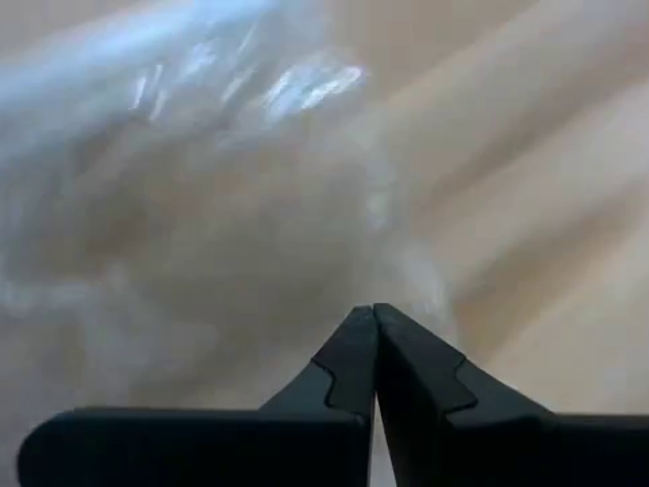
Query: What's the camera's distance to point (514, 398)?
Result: About 61 millimeters
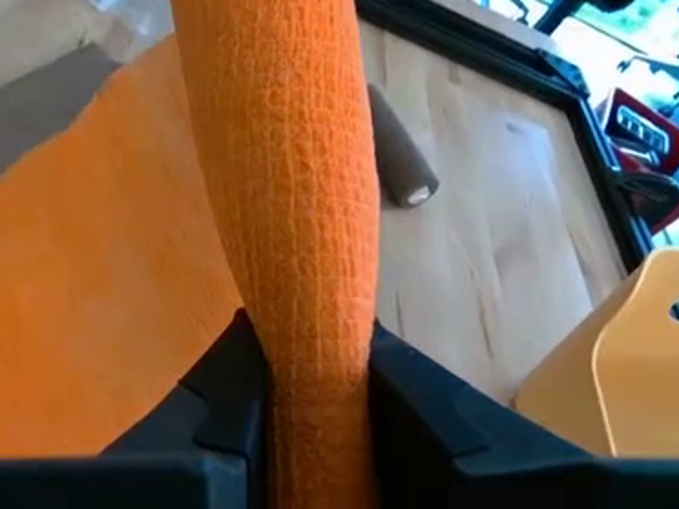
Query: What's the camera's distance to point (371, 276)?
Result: About 89 millimeters
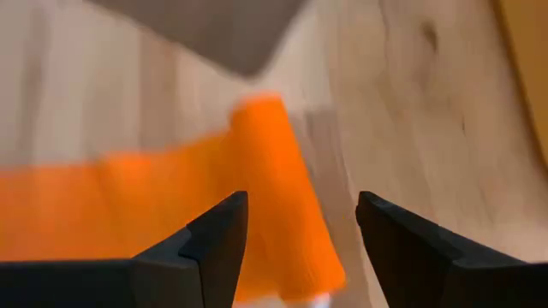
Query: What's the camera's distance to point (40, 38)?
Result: About 208 millimeters
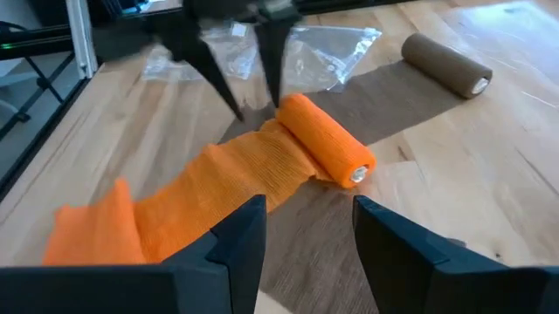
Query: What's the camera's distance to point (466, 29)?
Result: About 388 millimeters
